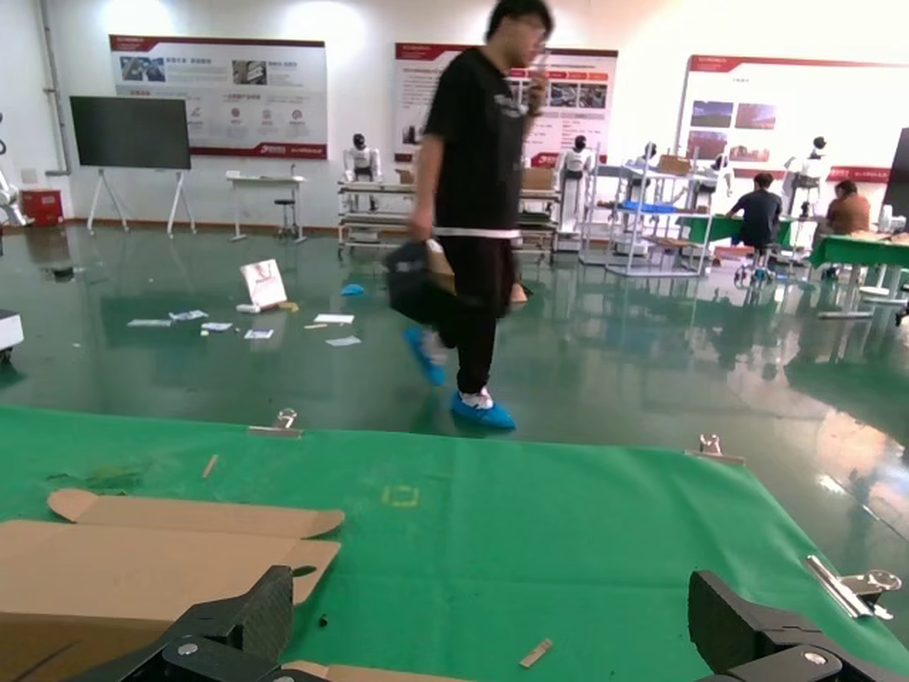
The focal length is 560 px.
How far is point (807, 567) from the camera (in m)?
0.539
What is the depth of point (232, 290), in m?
4.551
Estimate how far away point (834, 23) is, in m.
6.106
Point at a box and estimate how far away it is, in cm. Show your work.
Pixel: (43, 205)
Opposite edges: (41, 191), (41, 226)
Size in pixels = 226 - 191 = 35 px
True size ~ 41.6 cm
Depth = focal length * true size / size in pixels = 560 * 41.6 / 35 = 665.6 cm
